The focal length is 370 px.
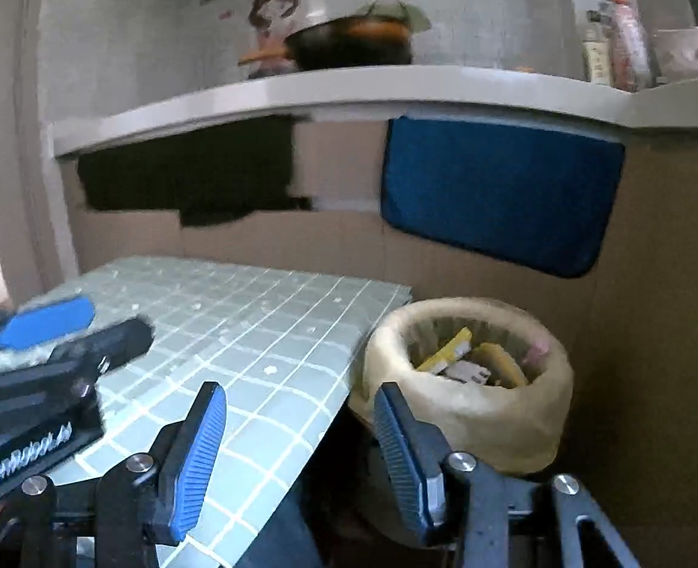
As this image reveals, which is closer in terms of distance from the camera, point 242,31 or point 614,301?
point 614,301

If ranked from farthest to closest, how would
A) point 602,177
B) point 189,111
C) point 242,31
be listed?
point 242,31, point 189,111, point 602,177

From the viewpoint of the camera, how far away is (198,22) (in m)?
1.085

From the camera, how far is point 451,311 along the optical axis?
1.609 feet

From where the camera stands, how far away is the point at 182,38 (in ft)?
3.693

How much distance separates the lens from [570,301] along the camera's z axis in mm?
533

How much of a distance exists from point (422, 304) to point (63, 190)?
104.9cm

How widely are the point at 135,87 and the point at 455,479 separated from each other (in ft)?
4.688

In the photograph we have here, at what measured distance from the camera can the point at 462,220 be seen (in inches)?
21.56

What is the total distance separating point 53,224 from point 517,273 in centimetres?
117.1

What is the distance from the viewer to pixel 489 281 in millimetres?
572

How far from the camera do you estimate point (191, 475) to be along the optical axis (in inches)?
2.83

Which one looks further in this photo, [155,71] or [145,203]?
[155,71]

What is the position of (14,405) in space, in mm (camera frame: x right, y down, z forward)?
(-87, 32, 65)

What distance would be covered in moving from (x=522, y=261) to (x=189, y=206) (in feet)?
2.064

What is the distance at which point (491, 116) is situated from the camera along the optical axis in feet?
1.605

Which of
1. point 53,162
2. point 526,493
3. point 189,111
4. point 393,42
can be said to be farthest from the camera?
point 53,162

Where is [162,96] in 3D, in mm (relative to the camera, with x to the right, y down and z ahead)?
(-683, -725, 1150)

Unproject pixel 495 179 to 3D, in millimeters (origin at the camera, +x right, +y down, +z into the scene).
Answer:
(221, -154, 509)

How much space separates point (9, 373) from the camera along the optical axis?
7.5cm

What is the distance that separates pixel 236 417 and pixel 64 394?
9.78 inches

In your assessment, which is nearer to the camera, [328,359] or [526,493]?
[526,493]

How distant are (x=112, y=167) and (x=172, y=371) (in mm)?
645
